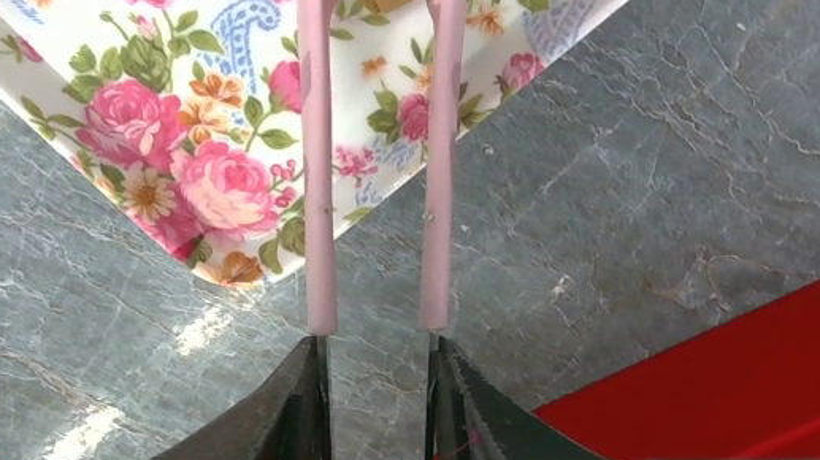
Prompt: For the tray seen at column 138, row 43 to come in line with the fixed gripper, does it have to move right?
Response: Yes.

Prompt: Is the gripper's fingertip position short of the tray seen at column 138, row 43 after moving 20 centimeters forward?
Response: No.

